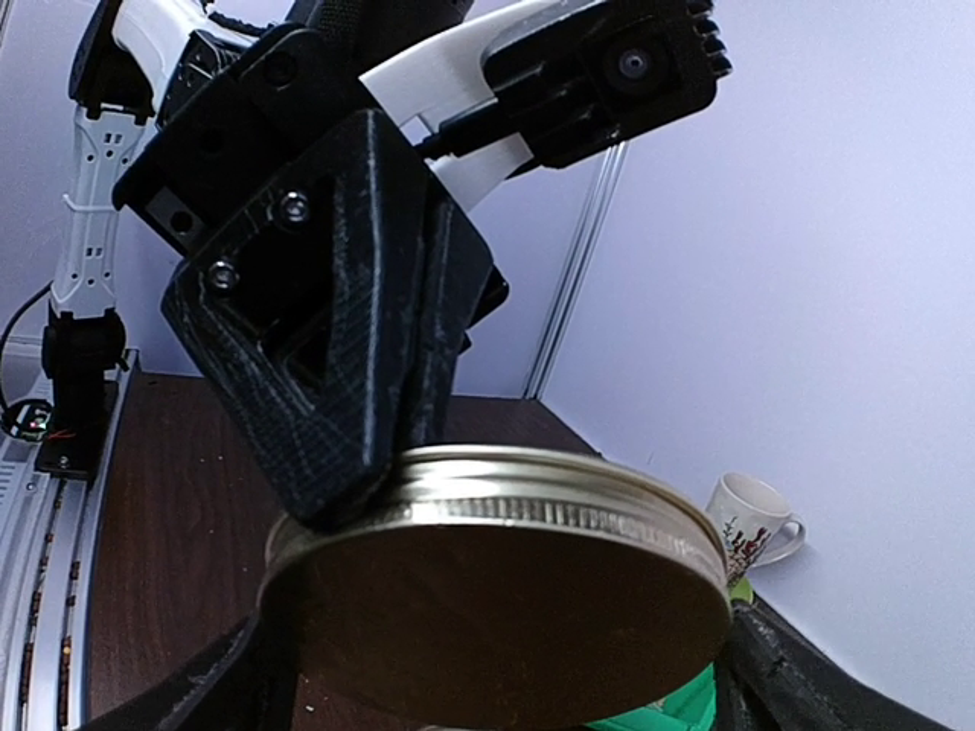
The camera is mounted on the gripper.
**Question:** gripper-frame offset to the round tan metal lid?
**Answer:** right 0.002 meters, up 0.028 meters, back 0.011 meters

